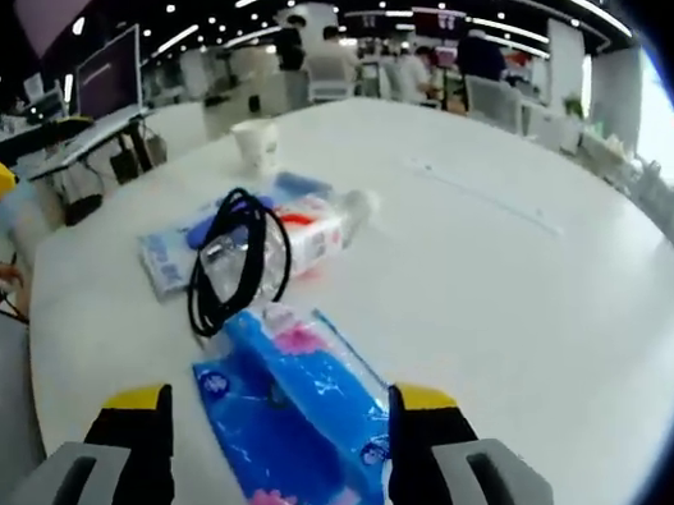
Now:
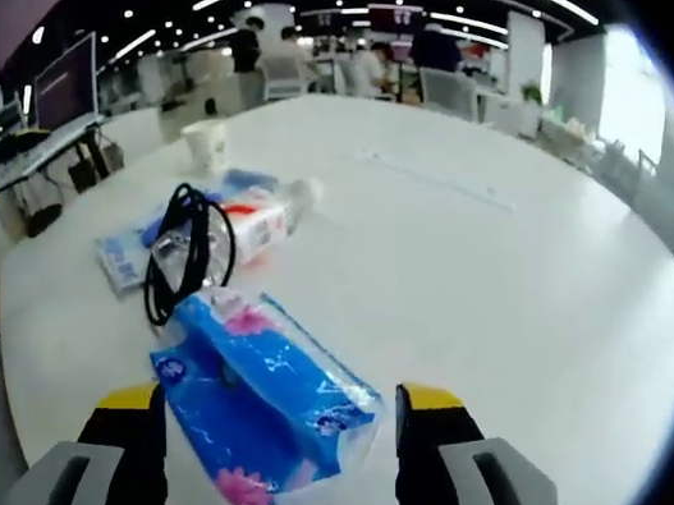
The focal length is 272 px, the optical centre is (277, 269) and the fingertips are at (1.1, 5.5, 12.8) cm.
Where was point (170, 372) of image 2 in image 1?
[213, 387]
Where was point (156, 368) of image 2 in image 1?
[198, 381]
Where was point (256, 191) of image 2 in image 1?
[313, 200]
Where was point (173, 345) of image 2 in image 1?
[217, 358]
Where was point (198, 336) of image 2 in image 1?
[248, 353]
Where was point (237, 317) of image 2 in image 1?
[287, 333]
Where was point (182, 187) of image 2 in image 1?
[236, 191]
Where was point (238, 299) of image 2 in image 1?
[290, 315]
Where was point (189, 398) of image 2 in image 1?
[232, 415]
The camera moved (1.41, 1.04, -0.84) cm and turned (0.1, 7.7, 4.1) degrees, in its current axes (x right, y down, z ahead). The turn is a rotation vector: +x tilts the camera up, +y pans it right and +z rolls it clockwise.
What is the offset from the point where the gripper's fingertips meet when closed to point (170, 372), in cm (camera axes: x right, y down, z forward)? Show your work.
In image 1: (213, 387)
Lens distortion: noticeable, but triangulation still works here
Without the rotation = (213, 387) rotated by (-0.1, -7.7, -4.1) degrees = (182, 398)
Parallax in y = 398 - 372 = 26 px
Pixels from centre = 398 - 269 = 129 px
Depth = (focal length × move down - pixels from centre × move ahead) / parallax = (272 × 1.04 - 129 × (-0.84)) / 26 = (282.88 - (-108.36)) / 26 = 391.24 / 26 = 15.0 cm
Right of the camera ≈ -6.5 cm
Down from the camera ≈ 6.3 cm
Offset = (right, down, depth) - fingertips = (-6.5, 6.3, 15.0) - (1.1, 5.5, 12.8) = (-7.6, 0.8, 2.2) cm
Between the fingers? no
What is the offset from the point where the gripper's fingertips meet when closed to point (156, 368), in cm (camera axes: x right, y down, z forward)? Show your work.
In image 1: (198, 381)
Lens distortion: too large to triangulate
Depth by eye ≈ 16.2 cm
Right of the camera ≈ -8.1 cm
Down from the camera ≈ 6.7 cm
Offset = (right, down, depth) - fingertips = (-8.1, 6.7, 16.2) - (1.1, 5.5, 12.8) = (-9.2, 1.2, 3.4) cm
Between the fingers? no
